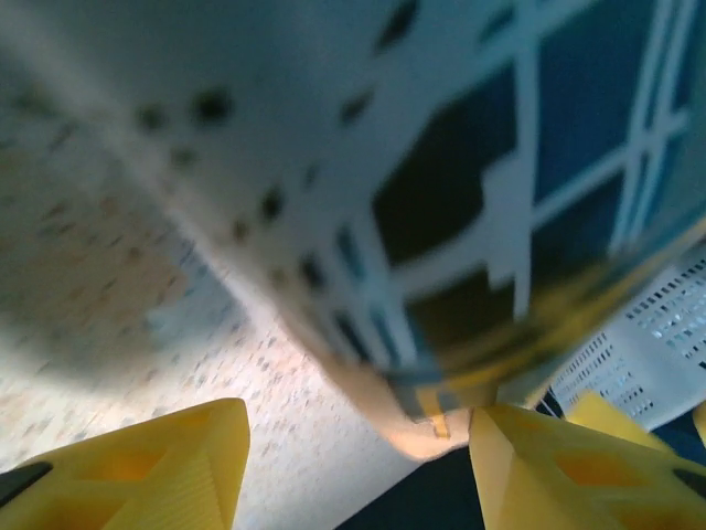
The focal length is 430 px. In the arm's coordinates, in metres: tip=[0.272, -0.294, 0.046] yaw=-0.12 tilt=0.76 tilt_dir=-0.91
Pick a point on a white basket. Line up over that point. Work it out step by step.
White basket: pixel (643, 363)
Where the gripper would land: (286, 309)
Offset right in the picture ~ 0.278 m
Offset up in the picture ~ -0.279 m
Picture right, in the arm's axes = (cos(yaw), sin(yaw)) = (cos(-0.12), sin(-0.12)) = (0.993, -0.120)
Picture up, in the arm's axes = (-sin(yaw), cos(yaw)) = (0.120, 0.993)
Move = offset right * picture right + offset up * picture up = 0.278 * (0.993, -0.120) + (-0.279) * (0.120, 0.993) = (0.243, -0.310) m
New position = tip + move = (0.272, -0.294) + (0.243, -0.310) = (0.515, -0.604) m
Length of the move = sqrt(0.243**2 + (-0.310)**2) = 0.394 m
Lined up already (within 0.02 m)? 0.394 >= 0.02, so no
